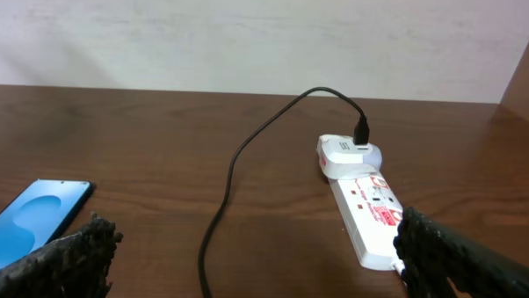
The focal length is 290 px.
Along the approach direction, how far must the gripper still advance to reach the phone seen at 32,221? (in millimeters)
Roughly 155 mm ahead of the tips.

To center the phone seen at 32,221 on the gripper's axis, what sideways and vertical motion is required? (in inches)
Go 8.7 in left and 5.0 in down.

